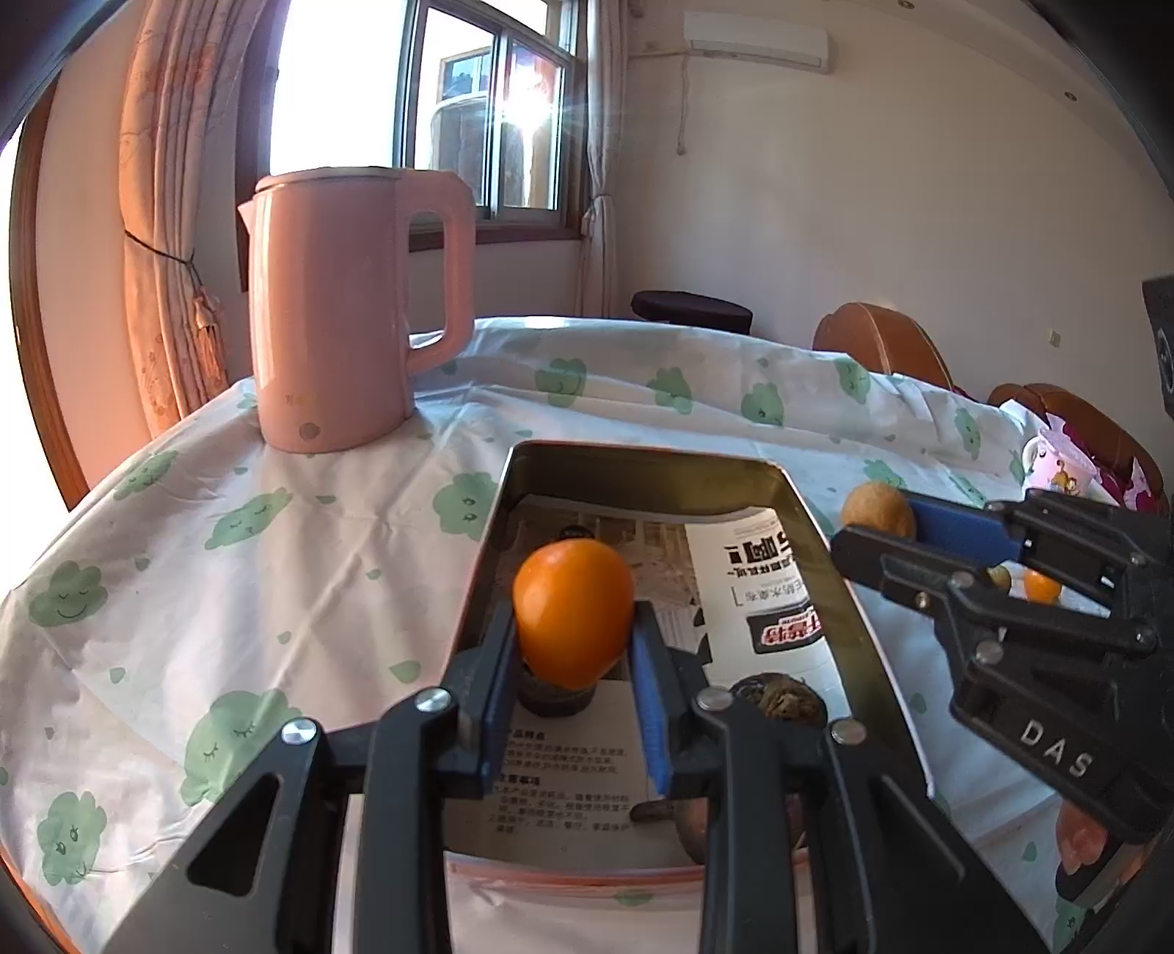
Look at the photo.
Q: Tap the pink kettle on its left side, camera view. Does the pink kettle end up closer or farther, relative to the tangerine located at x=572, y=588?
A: Closer
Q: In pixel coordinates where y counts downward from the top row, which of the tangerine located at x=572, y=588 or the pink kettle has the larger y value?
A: The tangerine
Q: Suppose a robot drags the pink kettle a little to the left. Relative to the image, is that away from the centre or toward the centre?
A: Away from the centre
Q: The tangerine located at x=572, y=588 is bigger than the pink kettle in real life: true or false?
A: False
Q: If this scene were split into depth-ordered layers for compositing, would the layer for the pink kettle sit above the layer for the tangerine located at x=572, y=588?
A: No
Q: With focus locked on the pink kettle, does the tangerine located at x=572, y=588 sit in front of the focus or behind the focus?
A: In front of the focus
